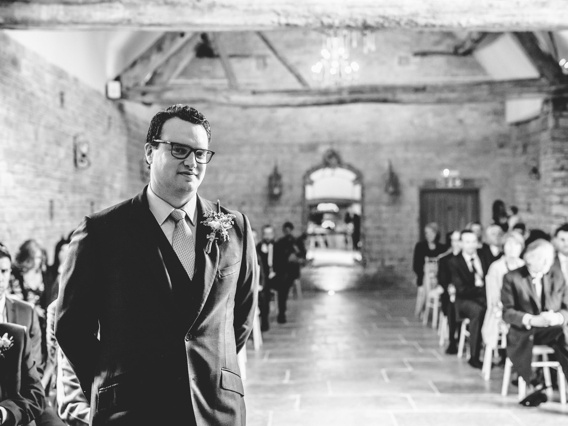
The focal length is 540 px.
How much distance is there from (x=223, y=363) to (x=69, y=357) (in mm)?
421

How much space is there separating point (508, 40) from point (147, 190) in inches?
372

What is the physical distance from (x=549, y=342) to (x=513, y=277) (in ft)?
1.69

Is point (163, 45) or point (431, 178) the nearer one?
point (163, 45)

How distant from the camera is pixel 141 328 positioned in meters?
1.46

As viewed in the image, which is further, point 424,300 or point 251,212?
point 251,212

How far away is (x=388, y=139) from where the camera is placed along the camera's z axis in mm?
11068

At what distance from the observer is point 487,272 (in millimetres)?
5567

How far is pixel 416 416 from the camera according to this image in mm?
3700

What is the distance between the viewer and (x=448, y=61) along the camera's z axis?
36.5 ft

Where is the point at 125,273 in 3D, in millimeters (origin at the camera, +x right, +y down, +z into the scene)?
(-427, 162, 1474)

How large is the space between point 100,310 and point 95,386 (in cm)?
20

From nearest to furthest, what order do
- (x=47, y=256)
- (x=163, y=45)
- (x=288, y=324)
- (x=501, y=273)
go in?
(x=501, y=273)
(x=47, y=256)
(x=288, y=324)
(x=163, y=45)

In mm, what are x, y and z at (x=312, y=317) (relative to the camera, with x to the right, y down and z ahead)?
(404, 1479, 7715)

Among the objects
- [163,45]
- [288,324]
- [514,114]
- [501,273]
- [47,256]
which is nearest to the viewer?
[501,273]

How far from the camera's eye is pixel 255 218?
1121 cm

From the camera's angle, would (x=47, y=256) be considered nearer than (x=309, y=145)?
Yes

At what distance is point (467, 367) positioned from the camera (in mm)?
4937

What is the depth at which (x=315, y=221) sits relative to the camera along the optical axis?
62.5 ft

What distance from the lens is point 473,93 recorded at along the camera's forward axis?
26.7 ft

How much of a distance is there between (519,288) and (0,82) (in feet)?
16.2

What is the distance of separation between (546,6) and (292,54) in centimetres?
684

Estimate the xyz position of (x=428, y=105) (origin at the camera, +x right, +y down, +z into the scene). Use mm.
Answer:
(2940, -2181, 10955)
